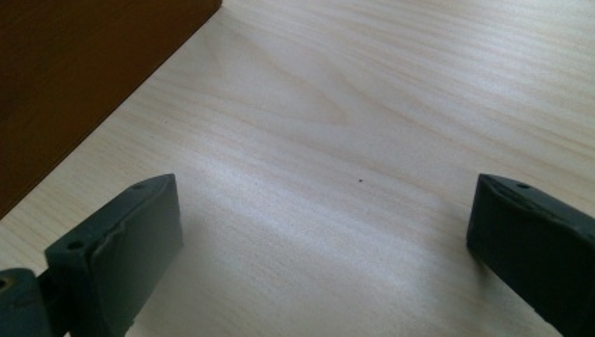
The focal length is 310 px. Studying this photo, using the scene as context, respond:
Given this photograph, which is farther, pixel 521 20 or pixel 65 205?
pixel 521 20

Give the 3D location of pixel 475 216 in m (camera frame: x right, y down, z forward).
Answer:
(0.047, 0.013, 0.080)

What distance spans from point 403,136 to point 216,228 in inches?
2.89

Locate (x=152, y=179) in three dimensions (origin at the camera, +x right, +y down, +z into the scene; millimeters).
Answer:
(-38, 3, 80)

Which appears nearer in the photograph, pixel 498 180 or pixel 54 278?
pixel 54 278

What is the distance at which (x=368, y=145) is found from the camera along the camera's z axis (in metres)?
0.111

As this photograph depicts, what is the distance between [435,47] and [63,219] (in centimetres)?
16.0

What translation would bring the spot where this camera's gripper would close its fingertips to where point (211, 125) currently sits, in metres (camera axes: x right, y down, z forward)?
(-0.042, -0.023, 0.005)

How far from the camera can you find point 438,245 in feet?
0.310

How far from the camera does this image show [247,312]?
87 mm

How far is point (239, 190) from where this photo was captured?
4.12 inches

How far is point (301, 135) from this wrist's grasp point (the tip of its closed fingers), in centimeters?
2.0

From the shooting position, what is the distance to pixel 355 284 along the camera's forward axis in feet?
0.295

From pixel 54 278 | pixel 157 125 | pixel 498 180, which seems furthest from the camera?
pixel 157 125

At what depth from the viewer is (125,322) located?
63 millimetres

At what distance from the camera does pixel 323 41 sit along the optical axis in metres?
0.135

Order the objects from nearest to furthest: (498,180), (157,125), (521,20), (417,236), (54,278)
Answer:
1. (54,278)
2. (498,180)
3. (417,236)
4. (157,125)
5. (521,20)

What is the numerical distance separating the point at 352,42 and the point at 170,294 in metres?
0.120

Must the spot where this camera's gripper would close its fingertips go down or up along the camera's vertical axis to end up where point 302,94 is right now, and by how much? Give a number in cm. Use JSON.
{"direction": "up", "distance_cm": 3.6}

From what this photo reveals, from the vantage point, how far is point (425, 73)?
126 mm

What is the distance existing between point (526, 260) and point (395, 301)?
0.117ft

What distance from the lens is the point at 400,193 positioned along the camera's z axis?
10.2cm

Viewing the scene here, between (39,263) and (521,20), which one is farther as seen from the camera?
(521,20)

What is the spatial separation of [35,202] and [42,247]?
0.060 feet

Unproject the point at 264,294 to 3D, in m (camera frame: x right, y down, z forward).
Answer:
(-0.010, 0.037, 0.089)

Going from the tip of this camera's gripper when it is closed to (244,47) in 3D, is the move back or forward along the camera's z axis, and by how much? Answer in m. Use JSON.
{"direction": "forward", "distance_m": 0.023}
